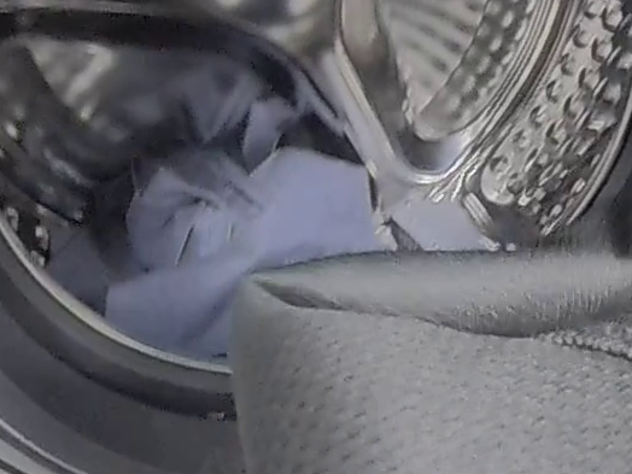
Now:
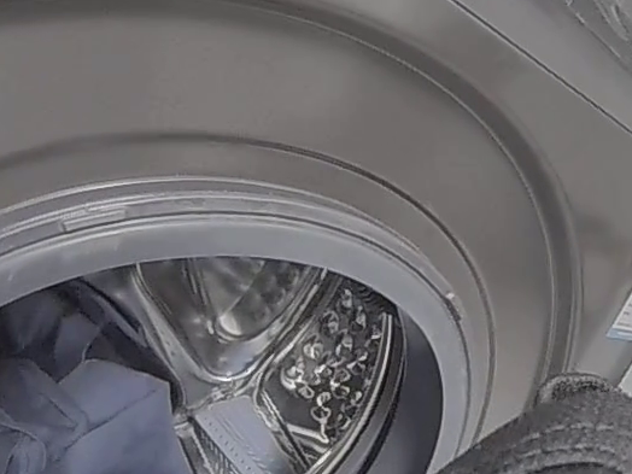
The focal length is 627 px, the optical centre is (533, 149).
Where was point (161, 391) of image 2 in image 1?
[358, 179]
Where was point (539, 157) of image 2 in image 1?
out of view
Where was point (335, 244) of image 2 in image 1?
out of view
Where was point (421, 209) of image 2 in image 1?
out of view
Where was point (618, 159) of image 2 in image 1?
out of view
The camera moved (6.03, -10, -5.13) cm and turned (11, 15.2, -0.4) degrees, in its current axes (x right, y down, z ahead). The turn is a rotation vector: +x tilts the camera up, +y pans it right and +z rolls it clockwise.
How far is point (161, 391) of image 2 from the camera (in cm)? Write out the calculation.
Same point in image 1: (358, 179)
Lens distortion: too large to triangulate
Depth by eye ≈ 45.5 cm
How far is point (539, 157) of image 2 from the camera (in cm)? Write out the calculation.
Same point in image 1: out of view, so can't triangulate
Depth by eye ≈ 27.8 cm
